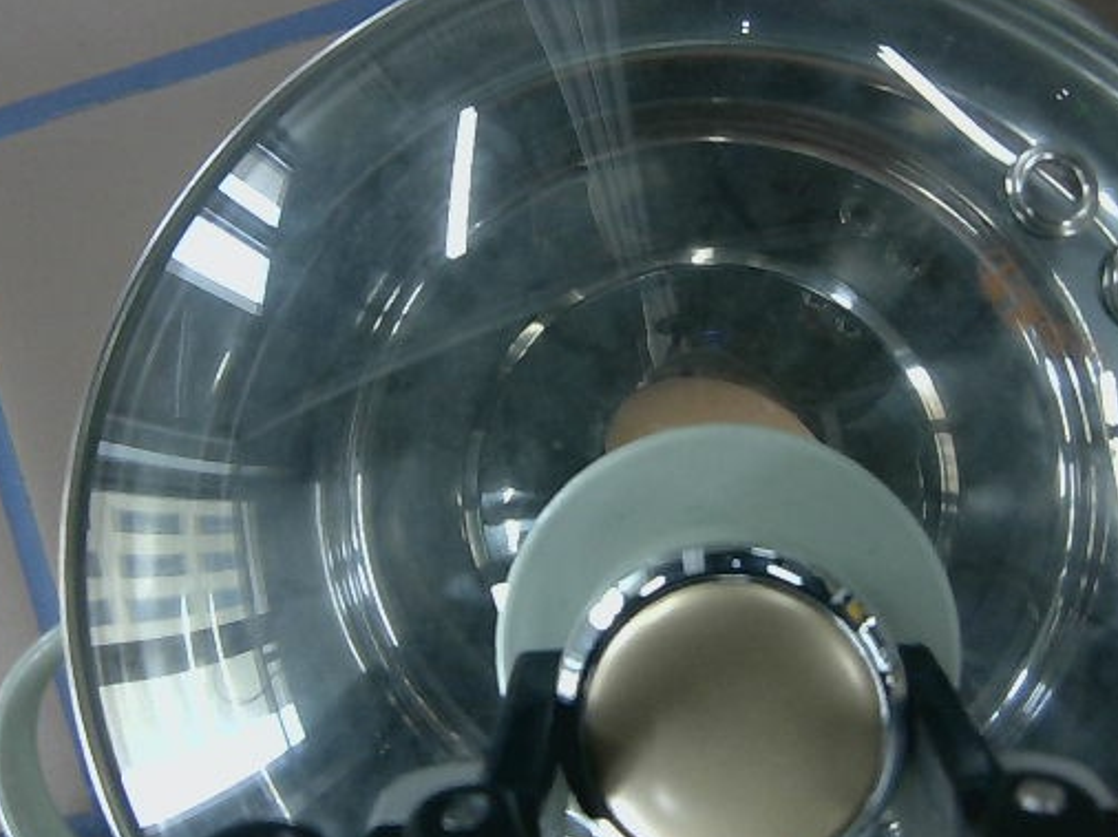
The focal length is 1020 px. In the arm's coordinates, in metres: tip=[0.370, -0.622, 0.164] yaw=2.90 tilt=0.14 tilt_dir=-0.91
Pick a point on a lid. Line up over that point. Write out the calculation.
Lid: pixel (838, 173)
Spot straight below the gripper: (721, 705)
Error right in the image: about 0.025 m
Error up in the image: about 0.094 m
Image right, in the arm's axes = (cos(yaw), sin(yaw)) = (cos(2.90), sin(2.90)) = (-0.971, 0.239)
Image up, in the arm's axes = (-sin(yaw), cos(yaw)) = (-0.239, -0.971)
Move = error right * image right + error up * image up = 0.025 * (-0.971, 0.239) + 0.094 * (-0.239, -0.971) = (-0.047, -0.085) m
New position = tip + move = (0.370, -0.622) + (-0.047, -0.085) = (0.323, -0.707) m
Length of the move = sqrt((-0.047)^2 + (-0.085)^2) = 0.097 m
Lined up before the move (within 0.02 m)? 0.097 >= 0.02, so no
